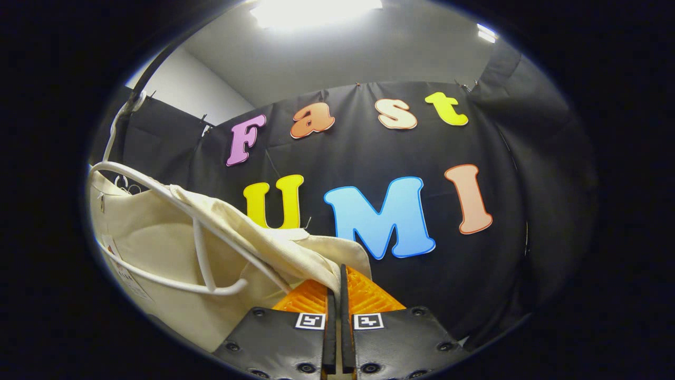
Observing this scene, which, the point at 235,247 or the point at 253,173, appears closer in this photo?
the point at 235,247

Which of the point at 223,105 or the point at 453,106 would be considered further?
the point at 223,105

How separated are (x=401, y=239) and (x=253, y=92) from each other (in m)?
2.42

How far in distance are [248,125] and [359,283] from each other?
1.11 meters

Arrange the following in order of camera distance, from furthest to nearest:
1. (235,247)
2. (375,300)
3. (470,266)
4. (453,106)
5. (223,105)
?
(223,105), (453,106), (470,266), (235,247), (375,300)

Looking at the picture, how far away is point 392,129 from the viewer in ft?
2.26

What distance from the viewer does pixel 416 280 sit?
495mm

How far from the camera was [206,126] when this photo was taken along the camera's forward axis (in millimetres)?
1031

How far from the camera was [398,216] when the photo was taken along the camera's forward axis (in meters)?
0.56

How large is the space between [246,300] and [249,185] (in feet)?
2.38

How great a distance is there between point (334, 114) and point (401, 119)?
33.6 centimetres

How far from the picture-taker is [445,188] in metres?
0.57

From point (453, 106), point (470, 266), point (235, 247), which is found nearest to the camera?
point (235, 247)

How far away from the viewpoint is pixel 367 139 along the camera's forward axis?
691mm

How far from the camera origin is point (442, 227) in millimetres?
530

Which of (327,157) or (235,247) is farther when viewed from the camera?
(327,157)

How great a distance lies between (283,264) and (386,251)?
50.6cm

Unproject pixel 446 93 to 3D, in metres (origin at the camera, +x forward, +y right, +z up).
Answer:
(0.723, 0.690, 0.727)

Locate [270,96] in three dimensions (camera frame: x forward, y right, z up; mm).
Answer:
(1774, -912, 1487)

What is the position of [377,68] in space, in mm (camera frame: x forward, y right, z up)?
(1372, 437, 1611)

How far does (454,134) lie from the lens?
0.63 metres

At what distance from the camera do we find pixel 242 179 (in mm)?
766

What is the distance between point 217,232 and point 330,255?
0.11 meters
